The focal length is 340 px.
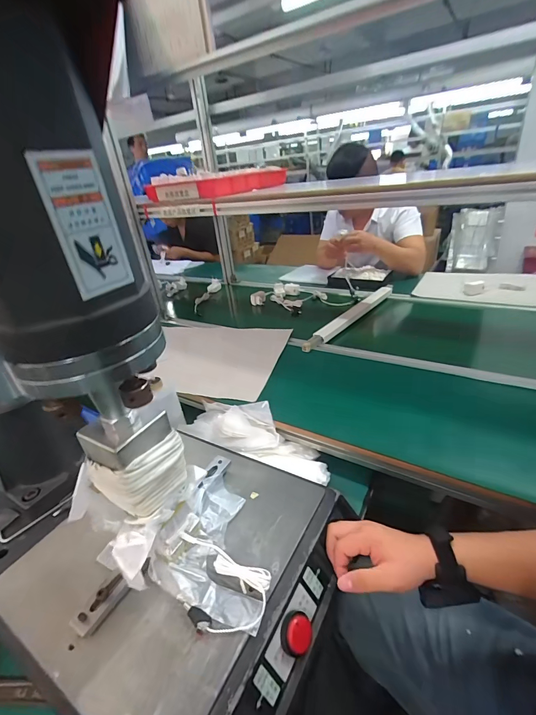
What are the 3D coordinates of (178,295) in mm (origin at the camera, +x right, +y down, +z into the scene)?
(-419, -292, 1595)

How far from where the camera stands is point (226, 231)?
1.53 m

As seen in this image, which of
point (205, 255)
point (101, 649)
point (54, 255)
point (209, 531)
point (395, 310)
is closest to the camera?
point (54, 255)

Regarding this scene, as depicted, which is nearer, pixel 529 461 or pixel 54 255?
pixel 54 255

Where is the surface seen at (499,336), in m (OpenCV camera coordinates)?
(0.706, -0.065, 1.035)

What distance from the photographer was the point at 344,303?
1.22m

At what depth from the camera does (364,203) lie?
29.10 inches

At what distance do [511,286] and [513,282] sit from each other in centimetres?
3.5

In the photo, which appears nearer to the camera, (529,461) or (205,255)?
(529,461)

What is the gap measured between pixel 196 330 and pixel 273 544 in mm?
807

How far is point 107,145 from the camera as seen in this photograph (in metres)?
1.03

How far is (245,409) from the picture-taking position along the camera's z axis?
0.73 m

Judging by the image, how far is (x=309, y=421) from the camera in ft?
2.24

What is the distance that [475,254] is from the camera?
2355 mm

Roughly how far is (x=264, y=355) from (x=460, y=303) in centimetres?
71.1

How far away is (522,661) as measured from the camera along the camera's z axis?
455 millimetres

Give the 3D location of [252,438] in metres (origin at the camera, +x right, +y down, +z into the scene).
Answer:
(-0.033, 0.169, 0.704)

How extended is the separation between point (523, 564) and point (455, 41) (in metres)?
1.10

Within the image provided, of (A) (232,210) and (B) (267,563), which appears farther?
(A) (232,210)

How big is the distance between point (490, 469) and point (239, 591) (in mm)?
436

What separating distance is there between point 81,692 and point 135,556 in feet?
0.44

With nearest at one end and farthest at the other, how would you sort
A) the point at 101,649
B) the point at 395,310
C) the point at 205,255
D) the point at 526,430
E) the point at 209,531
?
the point at 101,649
the point at 209,531
the point at 526,430
the point at 395,310
the point at 205,255

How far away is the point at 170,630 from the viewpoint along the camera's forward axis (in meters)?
0.39
